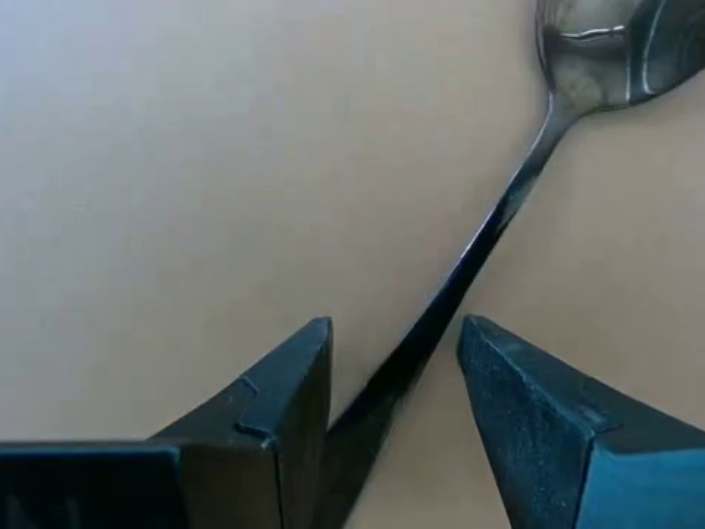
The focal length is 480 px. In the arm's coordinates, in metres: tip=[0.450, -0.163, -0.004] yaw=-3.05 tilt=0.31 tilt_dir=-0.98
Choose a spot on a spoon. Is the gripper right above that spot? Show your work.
Spoon: at (588, 74)
Where the gripper would land: (415, 329)
Gap right in the picture: about 0.041 m
Gap up in the picture: about 0.064 m
Picture right, in the arm's axes = (cos(yaw), sin(yaw)) = (cos(-3.05), sin(-3.05)) = (-0.996, -0.091)
Picture up, in the arm's axes = (-sin(yaw), cos(yaw)) = (0.091, -0.996)
Move = gap right * picture right + gap up * picture up = 0.041 * (-0.996, -0.091) + 0.064 * (0.091, -0.996) = (-0.035, -0.067) m
Target = tip + move = (0.450, -0.163) + (-0.035, -0.067) = (0.415, -0.230) m
Length of the move = sqrt((-0.035)^2 + (-0.067)^2) = 0.076 m
Lined up (within 0.02 m)? 0.076 >= 0.02, so no
